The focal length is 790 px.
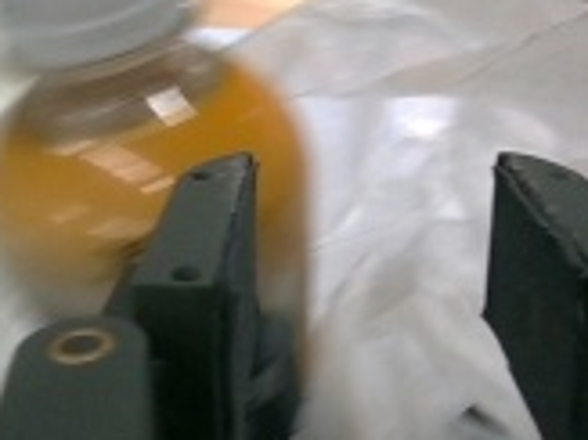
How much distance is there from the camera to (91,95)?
12.1 cm

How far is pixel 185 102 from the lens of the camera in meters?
0.127

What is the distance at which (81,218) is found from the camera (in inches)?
4.84

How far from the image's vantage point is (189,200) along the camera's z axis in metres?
0.090

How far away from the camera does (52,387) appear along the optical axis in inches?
2.60

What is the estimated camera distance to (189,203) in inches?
3.51

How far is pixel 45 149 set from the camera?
0.126 meters

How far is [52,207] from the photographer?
12.4cm

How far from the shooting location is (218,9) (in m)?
0.522
